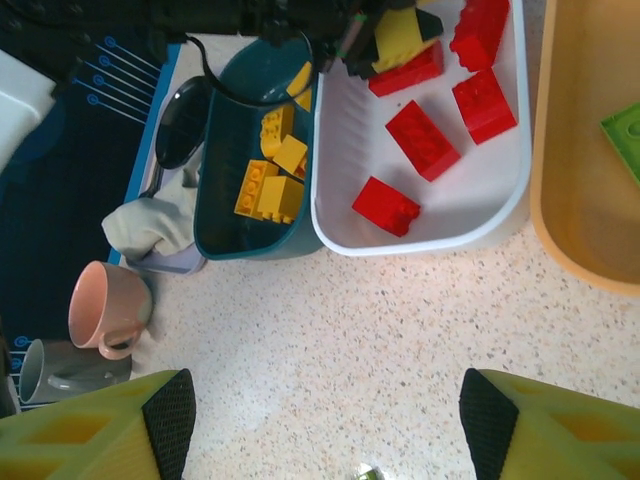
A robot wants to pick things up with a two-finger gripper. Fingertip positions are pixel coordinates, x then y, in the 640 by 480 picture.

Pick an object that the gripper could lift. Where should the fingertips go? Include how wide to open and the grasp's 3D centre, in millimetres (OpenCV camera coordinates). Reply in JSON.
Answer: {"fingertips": [[401, 166], [453, 122]], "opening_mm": 54, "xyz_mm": [88, -83, 328]}

